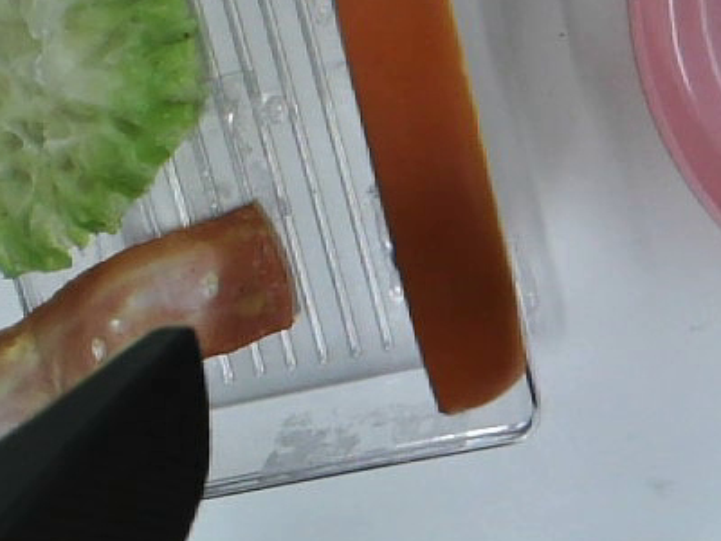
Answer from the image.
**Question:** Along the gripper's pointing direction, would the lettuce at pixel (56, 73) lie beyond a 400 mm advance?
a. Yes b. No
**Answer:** b

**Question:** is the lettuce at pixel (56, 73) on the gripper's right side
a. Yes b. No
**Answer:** b

